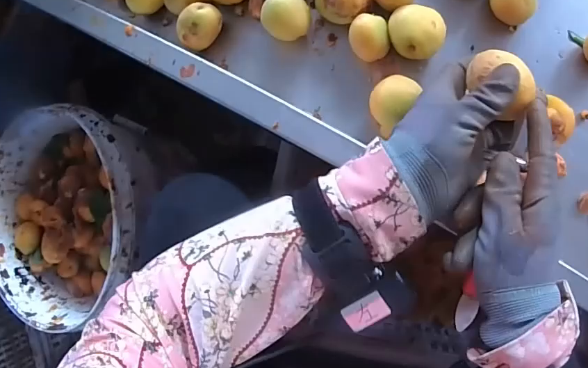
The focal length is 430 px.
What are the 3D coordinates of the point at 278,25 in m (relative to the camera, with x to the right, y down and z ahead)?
(-0.020, -0.141, 0.367)

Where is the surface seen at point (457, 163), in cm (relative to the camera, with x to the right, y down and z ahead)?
(10.2, -1.4, 25.6)

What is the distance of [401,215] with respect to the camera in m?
0.254

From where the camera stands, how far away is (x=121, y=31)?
1.244 ft

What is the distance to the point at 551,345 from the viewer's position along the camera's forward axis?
217 millimetres

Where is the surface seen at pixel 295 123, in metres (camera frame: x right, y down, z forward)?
(0.000, -0.049, 0.344)

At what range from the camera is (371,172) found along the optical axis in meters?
0.257

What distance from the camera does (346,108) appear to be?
0.403 m

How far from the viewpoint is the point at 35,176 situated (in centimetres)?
62.5

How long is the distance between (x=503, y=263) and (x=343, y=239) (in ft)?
0.330

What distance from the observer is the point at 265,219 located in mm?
276

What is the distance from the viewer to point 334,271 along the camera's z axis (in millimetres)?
264

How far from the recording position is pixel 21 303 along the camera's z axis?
22.04 inches
